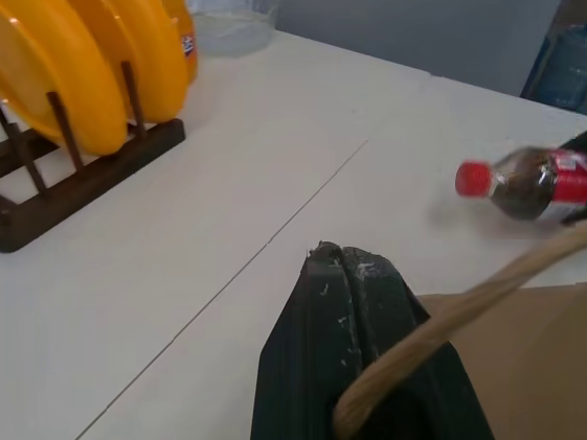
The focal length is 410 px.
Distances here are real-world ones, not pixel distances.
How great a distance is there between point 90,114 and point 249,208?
142mm

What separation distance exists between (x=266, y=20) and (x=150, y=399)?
22.81 inches

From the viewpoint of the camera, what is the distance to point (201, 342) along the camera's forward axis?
0.261 meters

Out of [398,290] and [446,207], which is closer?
[398,290]

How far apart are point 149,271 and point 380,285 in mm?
263

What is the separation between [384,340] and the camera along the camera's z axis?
0.199ft

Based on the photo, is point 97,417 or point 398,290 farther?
point 97,417

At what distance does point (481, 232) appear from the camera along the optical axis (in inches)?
13.76

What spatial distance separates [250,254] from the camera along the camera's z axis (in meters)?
0.320

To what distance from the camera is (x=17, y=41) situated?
28.7cm

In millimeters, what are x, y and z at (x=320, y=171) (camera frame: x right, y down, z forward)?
(27, -47, 403)

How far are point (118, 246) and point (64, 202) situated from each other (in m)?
0.062

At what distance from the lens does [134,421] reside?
22.4 cm

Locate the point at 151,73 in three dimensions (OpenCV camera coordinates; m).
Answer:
(-0.122, -0.126, 0.360)

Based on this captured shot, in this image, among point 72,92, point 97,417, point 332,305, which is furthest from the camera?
point 72,92

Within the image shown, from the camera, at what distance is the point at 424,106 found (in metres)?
0.512

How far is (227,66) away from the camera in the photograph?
22.75 inches

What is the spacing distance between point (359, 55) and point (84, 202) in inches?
17.85

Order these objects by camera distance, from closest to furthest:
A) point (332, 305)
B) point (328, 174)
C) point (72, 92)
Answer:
point (332, 305) < point (72, 92) < point (328, 174)

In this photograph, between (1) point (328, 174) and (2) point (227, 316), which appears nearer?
(2) point (227, 316)

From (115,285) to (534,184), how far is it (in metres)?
0.319

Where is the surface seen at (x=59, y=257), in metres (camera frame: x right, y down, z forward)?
(-0.173, 0.028, 0.310)

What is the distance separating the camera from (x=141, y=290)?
0.290 m
